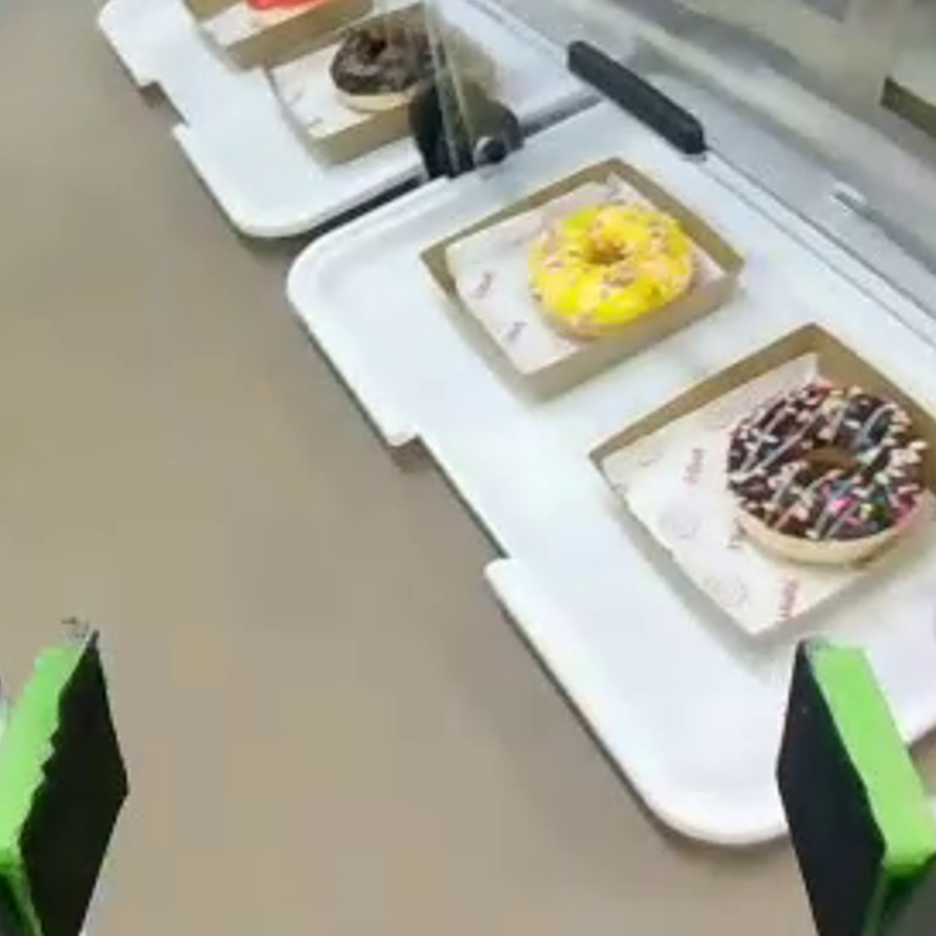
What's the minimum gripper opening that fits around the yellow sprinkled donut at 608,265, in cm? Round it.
9
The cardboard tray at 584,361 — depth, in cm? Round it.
66
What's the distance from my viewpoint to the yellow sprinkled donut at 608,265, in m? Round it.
0.68
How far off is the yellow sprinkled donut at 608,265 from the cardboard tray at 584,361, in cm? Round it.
6
